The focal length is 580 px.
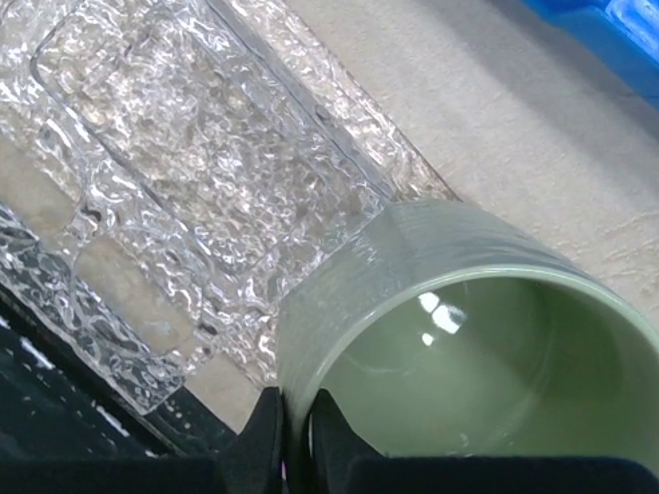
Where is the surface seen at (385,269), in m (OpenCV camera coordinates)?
(0.013, 0.005, 0.138)

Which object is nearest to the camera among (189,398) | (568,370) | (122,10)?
(568,370)

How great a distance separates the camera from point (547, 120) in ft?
0.749

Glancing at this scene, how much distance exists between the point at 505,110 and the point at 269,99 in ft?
0.301

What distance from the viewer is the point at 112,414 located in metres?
0.259

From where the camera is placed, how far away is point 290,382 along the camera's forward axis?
5.41 inches

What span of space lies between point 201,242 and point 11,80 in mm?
98

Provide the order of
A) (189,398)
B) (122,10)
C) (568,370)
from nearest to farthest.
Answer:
(568,370) < (122,10) < (189,398)

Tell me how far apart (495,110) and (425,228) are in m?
0.086

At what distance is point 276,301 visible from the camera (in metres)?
0.245

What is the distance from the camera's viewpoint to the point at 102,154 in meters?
0.230

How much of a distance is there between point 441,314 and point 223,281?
9.6 cm

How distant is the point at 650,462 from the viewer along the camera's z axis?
0.113 feet

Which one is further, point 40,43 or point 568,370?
point 40,43

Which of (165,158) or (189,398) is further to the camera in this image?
(189,398)

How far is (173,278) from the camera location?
0.244 metres

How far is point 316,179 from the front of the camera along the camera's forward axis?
23.3 centimetres

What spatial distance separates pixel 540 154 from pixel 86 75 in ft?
0.594

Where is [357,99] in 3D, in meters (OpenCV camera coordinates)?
(0.011, -0.057, 0.226)

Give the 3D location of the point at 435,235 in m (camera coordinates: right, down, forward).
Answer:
(0.027, -0.003, 0.153)

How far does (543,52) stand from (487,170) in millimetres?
48

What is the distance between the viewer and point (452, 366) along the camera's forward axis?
0.631 feet

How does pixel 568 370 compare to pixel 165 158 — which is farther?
pixel 165 158
